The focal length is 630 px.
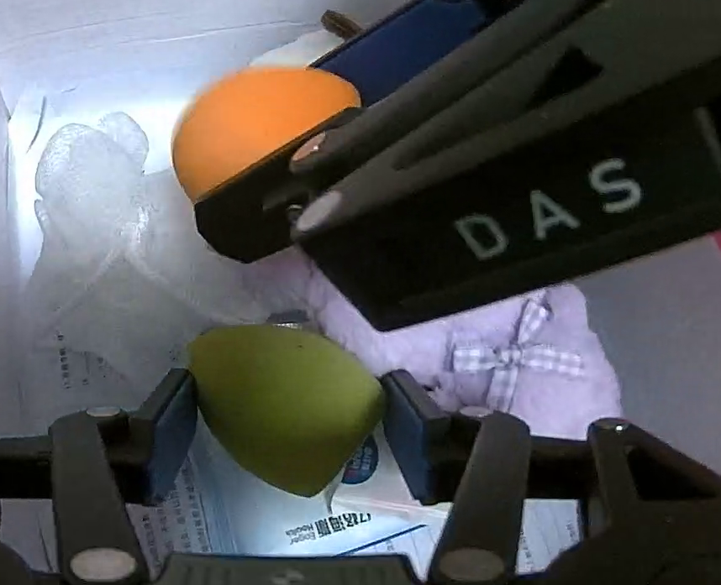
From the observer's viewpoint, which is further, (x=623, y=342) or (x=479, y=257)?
(x=623, y=342)

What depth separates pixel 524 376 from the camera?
0.156 metres

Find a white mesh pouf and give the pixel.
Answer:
(92, 173)

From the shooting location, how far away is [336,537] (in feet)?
0.588

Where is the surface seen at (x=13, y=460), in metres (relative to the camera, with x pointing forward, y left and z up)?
(0.085, 0.053, -0.028)

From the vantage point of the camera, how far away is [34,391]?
0.609 feet

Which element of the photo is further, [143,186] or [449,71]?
[143,186]

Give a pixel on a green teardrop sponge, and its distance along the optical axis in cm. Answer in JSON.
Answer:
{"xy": [276, 407], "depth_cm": 13.3}

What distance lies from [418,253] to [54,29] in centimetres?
19.0

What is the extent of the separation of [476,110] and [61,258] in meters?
0.147

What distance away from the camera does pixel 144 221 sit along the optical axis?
17.6cm

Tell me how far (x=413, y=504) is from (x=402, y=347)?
0.163ft

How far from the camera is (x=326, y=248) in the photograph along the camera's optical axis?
79mm

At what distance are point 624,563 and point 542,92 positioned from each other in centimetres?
5.3

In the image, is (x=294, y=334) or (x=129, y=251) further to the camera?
(x=129, y=251)

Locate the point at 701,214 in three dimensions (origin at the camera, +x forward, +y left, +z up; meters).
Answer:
(0.055, -0.034, 0.007)

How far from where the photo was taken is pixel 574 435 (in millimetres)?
159

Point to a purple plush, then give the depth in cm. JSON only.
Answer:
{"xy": [528, 366], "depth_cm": 15.7}

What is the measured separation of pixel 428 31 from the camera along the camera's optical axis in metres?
0.139

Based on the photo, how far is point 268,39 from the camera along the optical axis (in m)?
0.233
